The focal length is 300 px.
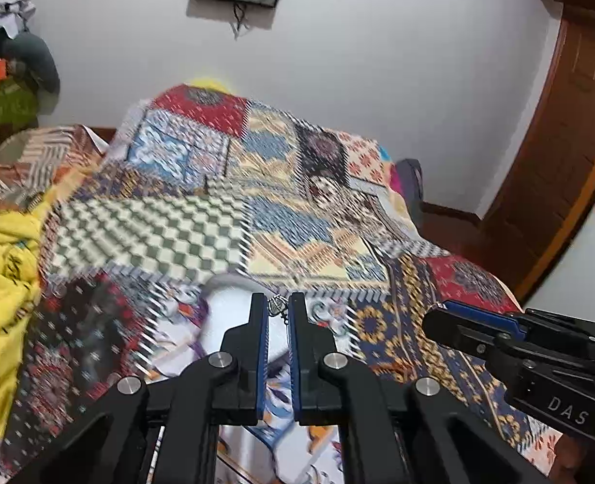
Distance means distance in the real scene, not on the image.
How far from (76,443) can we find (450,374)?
1.130 feet

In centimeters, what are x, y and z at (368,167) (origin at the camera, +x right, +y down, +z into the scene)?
(20.3, -20.9, 80.9)

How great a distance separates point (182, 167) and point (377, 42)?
1.28 m

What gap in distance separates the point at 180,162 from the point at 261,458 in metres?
0.55

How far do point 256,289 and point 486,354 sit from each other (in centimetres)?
20.8

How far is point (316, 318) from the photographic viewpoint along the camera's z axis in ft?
1.01

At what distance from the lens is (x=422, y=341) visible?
1.060 feet

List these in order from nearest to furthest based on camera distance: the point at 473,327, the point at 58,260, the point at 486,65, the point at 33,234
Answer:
the point at 473,327, the point at 58,260, the point at 33,234, the point at 486,65

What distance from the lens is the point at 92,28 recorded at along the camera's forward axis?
90.9 centimetres

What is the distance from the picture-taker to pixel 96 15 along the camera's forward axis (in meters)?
0.87

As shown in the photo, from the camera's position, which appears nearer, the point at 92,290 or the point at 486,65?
the point at 92,290

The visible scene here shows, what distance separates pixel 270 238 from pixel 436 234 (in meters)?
1.78

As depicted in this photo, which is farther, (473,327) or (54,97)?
(54,97)

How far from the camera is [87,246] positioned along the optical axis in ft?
0.94

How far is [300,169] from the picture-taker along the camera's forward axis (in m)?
0.69

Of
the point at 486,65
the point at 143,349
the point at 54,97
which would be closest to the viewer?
the point at 143,349

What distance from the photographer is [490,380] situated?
248mm

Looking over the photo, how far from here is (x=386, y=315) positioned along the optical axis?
0.33 meters

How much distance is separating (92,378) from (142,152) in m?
0.44

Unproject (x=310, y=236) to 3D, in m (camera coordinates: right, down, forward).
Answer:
(0.017, -0.007, 0.370)

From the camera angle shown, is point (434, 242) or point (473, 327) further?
point (434, 242)

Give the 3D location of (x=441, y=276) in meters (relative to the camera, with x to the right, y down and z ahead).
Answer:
(0.211, 0.052, 0.396)

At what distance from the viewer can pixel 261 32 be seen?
3.756 feet
